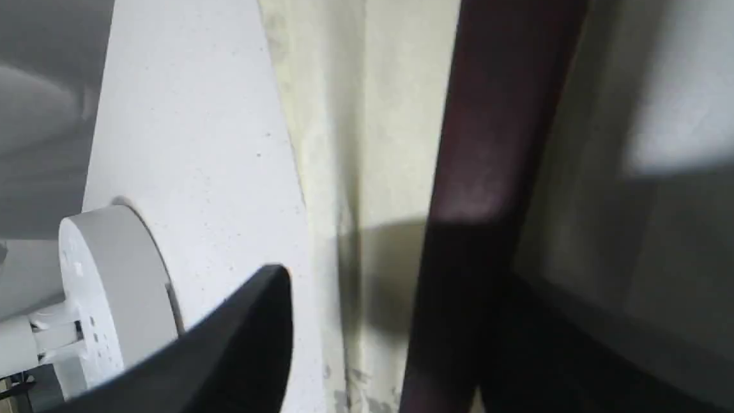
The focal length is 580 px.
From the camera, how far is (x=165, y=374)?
0.250ft

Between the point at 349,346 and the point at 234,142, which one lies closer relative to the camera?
the point at 349,346

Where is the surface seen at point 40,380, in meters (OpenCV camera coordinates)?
(-1.276, 0.677, 2.375)

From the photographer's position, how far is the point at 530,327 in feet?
0.297

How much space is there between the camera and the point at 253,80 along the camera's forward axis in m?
0.195

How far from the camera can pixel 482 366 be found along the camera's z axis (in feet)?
0.372

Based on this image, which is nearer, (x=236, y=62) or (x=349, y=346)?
(x=349, y=346)

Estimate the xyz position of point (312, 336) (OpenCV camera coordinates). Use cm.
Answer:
(-1.9, 4.6, 20.9)

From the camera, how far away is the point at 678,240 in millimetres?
90

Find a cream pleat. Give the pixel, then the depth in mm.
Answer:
(329,130), 140 mm

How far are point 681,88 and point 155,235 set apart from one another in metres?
0.296

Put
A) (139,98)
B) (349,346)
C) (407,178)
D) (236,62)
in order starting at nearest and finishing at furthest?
(407,178) → (349,346) → (236,62) → (139,98)

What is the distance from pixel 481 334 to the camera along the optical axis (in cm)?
10.6

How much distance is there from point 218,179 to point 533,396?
0.591ft

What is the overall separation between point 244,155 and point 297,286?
5.2cm

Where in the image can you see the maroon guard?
(500,130)

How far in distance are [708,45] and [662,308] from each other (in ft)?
0.139

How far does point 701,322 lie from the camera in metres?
0.091

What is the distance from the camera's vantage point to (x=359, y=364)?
0.480 ft
